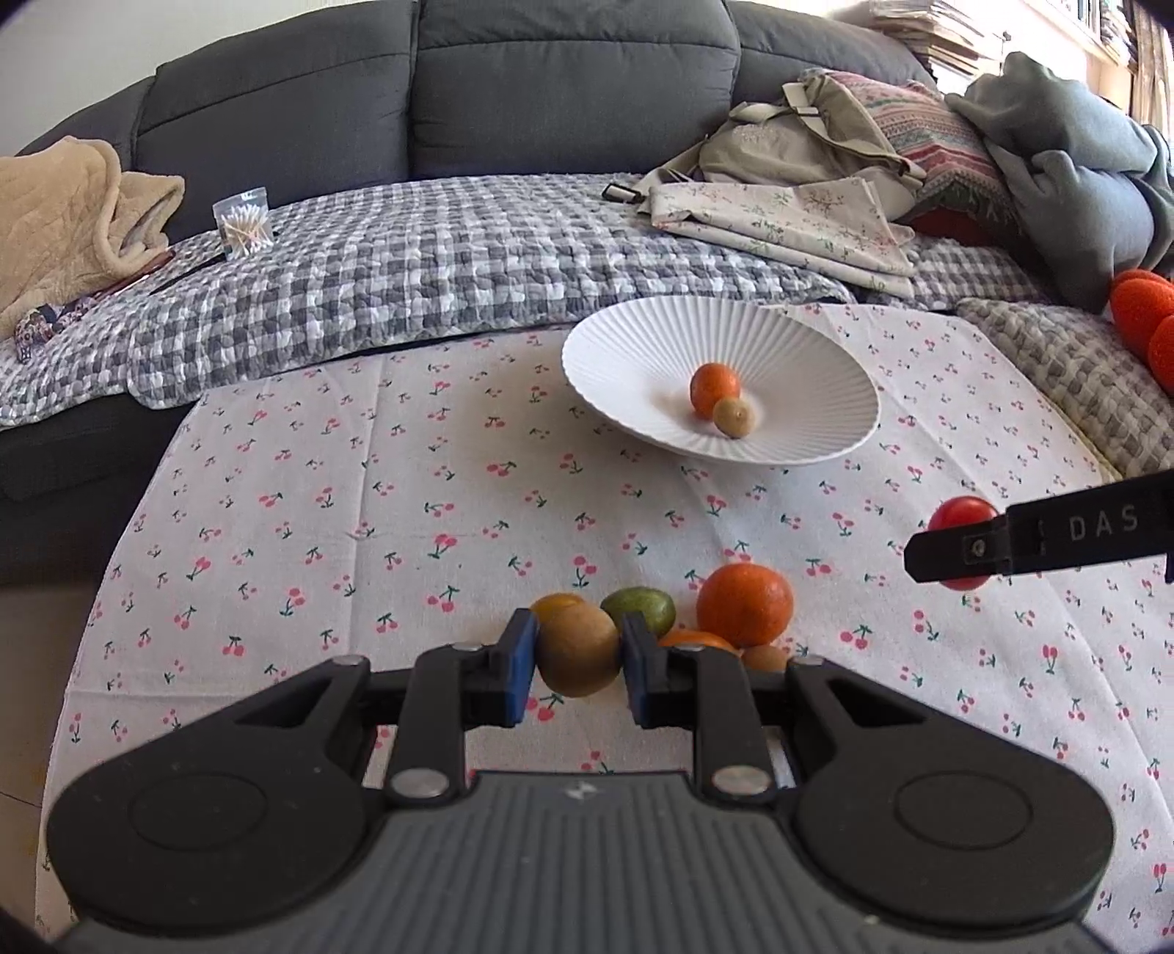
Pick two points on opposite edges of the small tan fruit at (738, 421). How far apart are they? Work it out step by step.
Physical span: about 2.8 cm
Edge pixels: (718, 401), (750, 433)
Span in the image = sqrt((750 - 718)^2 + (433 - 401)^2) = 45 px
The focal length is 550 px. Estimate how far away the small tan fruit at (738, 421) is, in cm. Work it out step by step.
Depth = focal length * physical span / span in the image = 550 * 2.8 / 45 = 34.2 cm
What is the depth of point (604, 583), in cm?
27.0
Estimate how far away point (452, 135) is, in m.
0.770
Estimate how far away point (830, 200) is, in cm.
58.2
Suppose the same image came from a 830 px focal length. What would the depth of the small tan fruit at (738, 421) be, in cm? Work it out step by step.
Depth = focal length * physical span / span in the image = 830 * 2.8 / 45 = 51.6 cm
